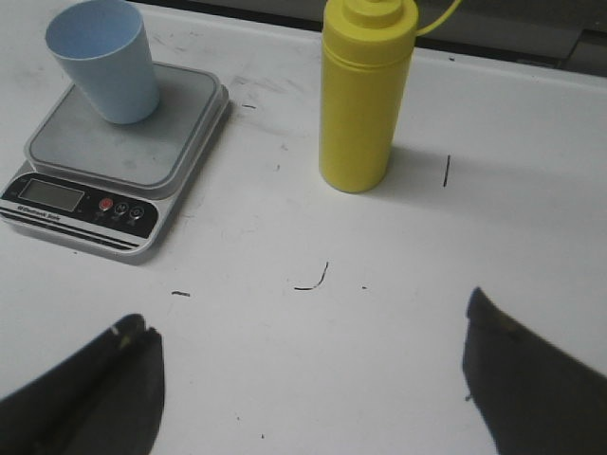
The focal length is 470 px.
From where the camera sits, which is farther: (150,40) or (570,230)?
(150,40)

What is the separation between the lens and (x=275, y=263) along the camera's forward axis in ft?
1.287

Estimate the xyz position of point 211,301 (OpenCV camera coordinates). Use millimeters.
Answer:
(-71, 69, 375)

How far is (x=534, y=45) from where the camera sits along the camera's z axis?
0.508m

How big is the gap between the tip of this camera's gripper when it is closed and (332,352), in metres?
0.246

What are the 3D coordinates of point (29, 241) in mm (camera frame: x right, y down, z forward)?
(-234, 21, 407)

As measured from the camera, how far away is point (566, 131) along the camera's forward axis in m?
0.464

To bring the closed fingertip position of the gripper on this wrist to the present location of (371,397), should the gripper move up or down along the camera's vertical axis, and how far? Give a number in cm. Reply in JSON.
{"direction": "down", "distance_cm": 9.7}

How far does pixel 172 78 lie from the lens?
1.502ft

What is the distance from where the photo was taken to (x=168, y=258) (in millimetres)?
395

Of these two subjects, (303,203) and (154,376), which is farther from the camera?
(303,203)

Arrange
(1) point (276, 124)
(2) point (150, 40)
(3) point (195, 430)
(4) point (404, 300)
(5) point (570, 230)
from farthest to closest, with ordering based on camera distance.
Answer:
(2) point (150, 40) → (1) point (276, 124) → (5) point (570, 230) → (4) point (404, 300) → (3) point (195, 430)

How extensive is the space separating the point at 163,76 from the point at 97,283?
0.684 feet

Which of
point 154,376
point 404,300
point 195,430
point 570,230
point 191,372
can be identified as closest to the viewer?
point 154,376

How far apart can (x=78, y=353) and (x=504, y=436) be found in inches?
3.43

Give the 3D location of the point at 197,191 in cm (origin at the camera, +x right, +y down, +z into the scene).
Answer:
(-9.5, -2.4, 43.2)

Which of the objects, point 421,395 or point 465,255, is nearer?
point 421,395

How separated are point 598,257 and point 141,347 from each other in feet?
1.318

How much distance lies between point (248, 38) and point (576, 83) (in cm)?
36.3

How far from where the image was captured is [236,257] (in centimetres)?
39.6

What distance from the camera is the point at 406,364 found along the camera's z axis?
0.346 m

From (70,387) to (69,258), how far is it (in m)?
0.354

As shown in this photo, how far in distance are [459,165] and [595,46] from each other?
207 mm

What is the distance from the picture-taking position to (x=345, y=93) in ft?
1.082

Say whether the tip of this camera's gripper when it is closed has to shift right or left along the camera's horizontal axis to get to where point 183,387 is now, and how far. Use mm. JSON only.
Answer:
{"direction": "left", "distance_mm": 88}

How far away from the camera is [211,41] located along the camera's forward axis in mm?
546

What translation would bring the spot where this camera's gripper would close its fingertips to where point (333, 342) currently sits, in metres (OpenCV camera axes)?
(0.022, 0.064, 0.239)
